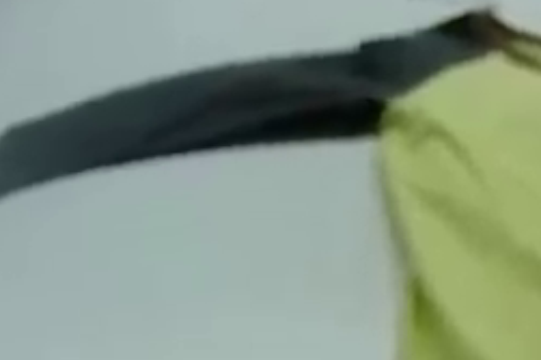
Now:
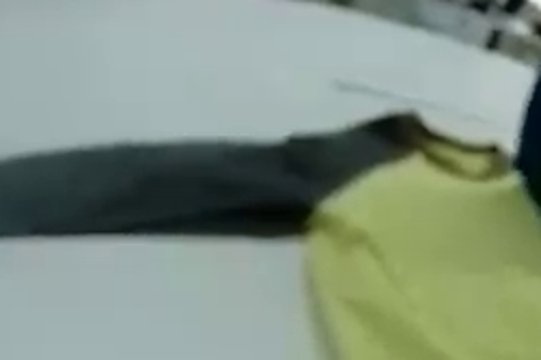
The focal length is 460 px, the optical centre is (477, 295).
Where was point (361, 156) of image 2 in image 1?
[435, 56]
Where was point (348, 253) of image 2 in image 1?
[422, 146]
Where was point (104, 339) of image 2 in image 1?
[169, 252]
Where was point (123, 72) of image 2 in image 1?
[183, 11]
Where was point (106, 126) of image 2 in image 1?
[169, 60]
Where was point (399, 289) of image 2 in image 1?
[477, 180]
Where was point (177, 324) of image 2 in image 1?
[243, 229]
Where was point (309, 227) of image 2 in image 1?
[382, 125]
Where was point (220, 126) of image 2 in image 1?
[287, 43]
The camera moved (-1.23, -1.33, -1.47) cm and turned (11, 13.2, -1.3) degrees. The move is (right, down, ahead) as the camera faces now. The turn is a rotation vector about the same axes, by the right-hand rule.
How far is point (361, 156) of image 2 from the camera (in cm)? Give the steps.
Match in image 1: (435, 56)
Lens distortion: too large to triangulate
Depth ≈ 37.3 cm
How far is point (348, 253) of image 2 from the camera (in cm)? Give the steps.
Match in image 1: (422, 146)
Lens distortion: too large to triangulate
Depth ≈ 27.6 cm
